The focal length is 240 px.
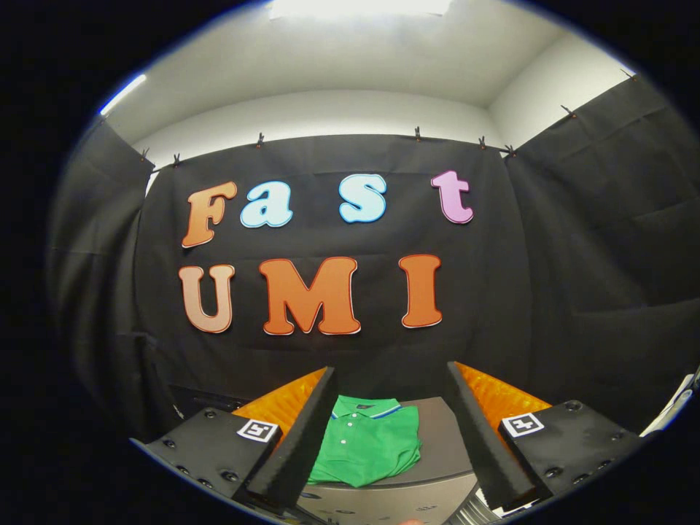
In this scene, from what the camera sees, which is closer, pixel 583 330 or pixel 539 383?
pixel 583 330

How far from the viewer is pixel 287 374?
32.83 inches

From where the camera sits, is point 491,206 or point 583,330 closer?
point 583,330

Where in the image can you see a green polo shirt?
[369,445]

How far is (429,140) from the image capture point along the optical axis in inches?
39.27

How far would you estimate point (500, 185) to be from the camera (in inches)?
36.60

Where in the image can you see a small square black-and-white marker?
[258,431]

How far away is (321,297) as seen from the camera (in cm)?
87.2

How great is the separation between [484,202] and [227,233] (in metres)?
1.18

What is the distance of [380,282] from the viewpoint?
88.3 centimetres

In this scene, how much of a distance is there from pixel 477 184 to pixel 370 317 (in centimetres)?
86.2

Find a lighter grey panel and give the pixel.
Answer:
(392, 502)

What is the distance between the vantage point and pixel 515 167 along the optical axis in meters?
0.90

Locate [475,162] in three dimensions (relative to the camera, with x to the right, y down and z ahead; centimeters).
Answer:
(61.8, -59.9, 97.5)

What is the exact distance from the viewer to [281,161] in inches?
38.49

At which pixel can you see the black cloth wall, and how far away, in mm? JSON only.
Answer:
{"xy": [573, 292], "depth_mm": 610}

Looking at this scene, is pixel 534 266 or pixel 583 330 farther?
pixel 534 266

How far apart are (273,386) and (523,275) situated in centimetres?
126.4

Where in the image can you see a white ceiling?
(354, 65)

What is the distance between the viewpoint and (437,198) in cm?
93.6

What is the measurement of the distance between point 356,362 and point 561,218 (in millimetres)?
1112

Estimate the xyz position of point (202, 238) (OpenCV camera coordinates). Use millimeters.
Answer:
(-689, -124, 915)
